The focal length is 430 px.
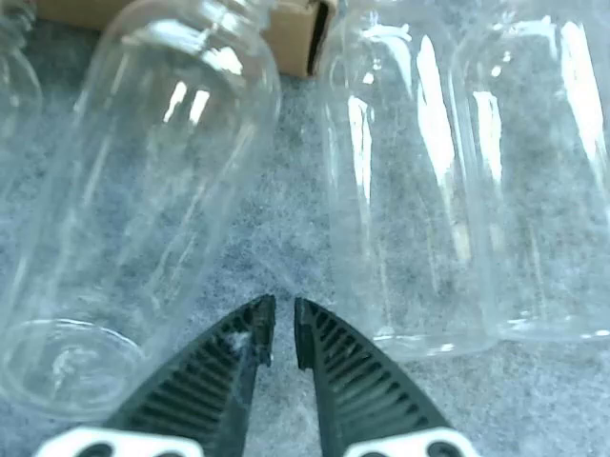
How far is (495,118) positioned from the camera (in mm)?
148

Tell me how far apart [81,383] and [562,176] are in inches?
6.56

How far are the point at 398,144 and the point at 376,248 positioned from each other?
1.43 inches

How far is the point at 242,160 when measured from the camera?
0.457ft

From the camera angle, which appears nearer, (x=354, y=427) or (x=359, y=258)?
(x=354, y=427)

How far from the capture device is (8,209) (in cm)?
13.2

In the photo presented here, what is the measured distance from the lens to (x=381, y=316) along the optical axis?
137 millimetres

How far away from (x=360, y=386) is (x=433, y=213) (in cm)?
7.0

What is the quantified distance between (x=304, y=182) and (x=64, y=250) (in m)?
0.077

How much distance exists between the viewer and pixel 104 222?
134mm

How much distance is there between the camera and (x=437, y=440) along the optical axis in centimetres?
7.6

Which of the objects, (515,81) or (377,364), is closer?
(377,364)

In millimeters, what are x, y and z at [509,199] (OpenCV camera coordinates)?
(65, -10, 144)

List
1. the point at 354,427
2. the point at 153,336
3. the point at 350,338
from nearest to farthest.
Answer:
the point at 354,427
the point at 350,338
the point at 153,336

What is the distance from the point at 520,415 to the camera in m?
0.136

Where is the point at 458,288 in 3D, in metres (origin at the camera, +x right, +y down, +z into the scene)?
(0.046, 0.019, 0.140)

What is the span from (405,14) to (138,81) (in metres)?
0.094

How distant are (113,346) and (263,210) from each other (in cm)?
6.0

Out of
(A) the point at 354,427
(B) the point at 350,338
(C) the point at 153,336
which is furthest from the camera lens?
(C) the point at 153,336

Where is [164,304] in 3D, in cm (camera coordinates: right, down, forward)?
(-4.6, 2.3, 13.2)

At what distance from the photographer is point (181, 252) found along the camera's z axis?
0.134m

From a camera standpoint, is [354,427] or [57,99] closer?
[354,427]

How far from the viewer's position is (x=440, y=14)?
0.152 m
